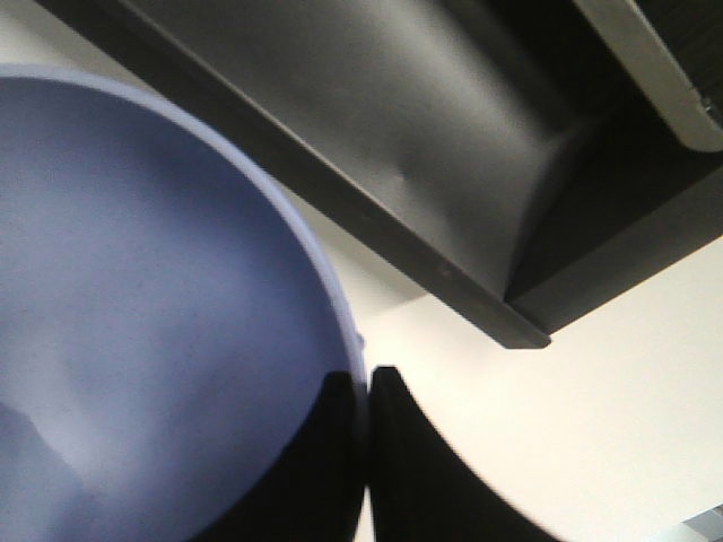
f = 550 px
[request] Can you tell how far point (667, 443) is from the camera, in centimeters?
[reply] 46.2 centimeters
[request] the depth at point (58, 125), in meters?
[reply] 0.164 meters
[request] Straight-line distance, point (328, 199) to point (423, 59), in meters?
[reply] 0.071 meters
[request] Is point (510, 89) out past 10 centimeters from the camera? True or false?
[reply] True
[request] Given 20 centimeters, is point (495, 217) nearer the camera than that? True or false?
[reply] False
